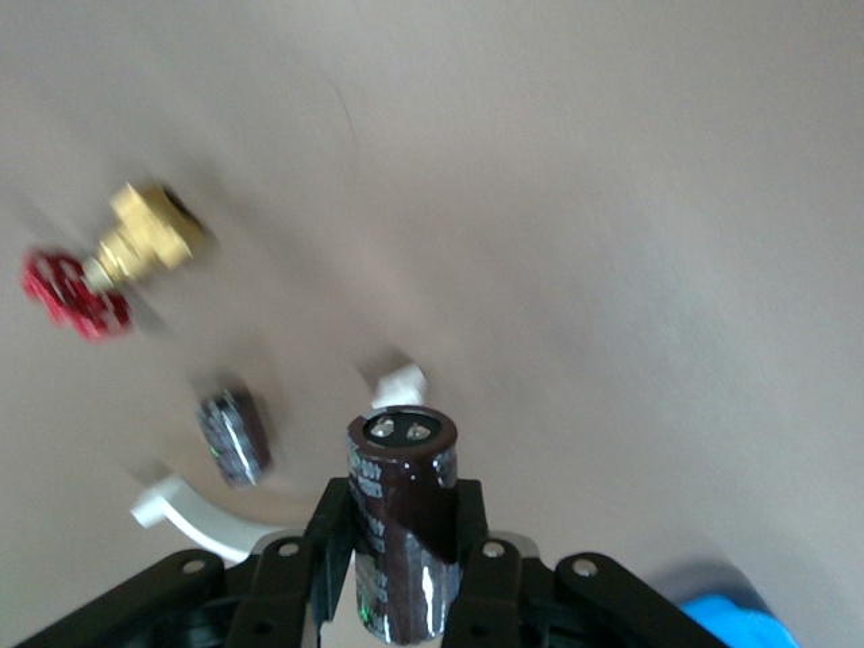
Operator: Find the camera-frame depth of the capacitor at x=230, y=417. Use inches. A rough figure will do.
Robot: around 11 in
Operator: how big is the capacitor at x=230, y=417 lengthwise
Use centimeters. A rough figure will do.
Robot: around 6 cm
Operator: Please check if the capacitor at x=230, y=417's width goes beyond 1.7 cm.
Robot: yes
